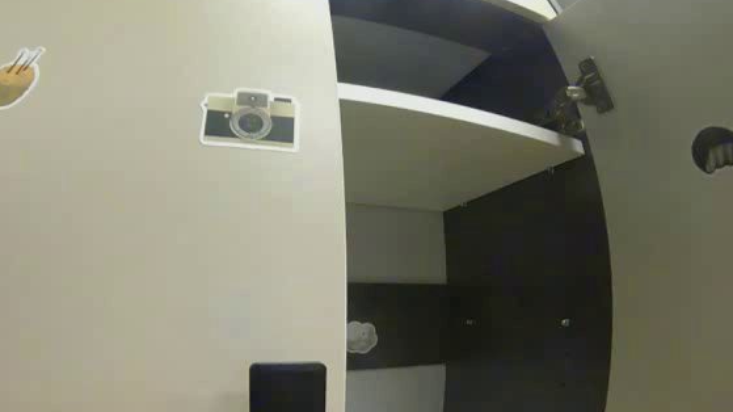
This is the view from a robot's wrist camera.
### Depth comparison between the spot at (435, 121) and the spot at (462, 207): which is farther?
The spot at (462, 207).

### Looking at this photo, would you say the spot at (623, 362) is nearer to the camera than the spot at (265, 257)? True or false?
False.

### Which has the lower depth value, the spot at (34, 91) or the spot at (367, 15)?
The spot at (34, 91).

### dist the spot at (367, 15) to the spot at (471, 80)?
17.8 centimetres.

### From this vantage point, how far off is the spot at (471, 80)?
50.9 centimetres.

